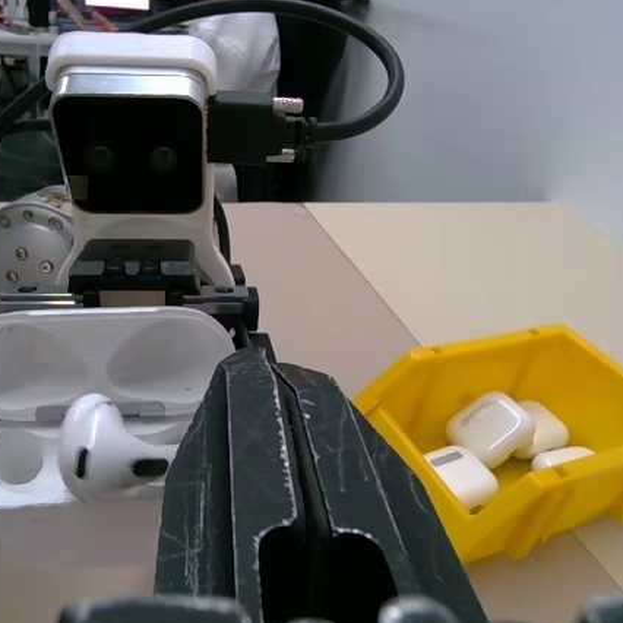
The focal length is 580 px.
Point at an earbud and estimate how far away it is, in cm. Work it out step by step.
Location: (104, 459)
Edges: (79, 497), (125, 429)
Apparent span = √((125 − 79)² + (497 − 429)²) = 82 px
True span ≈ 1.7 cm
Depth = focal length × true span ÷ apparent span = 580 × 1.7 ÷ 82 = 12.0 cm
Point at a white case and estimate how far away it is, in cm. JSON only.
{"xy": [28, 361], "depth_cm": 13.0}
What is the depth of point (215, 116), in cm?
15.7
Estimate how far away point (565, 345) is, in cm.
41.6
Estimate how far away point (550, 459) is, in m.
0.368
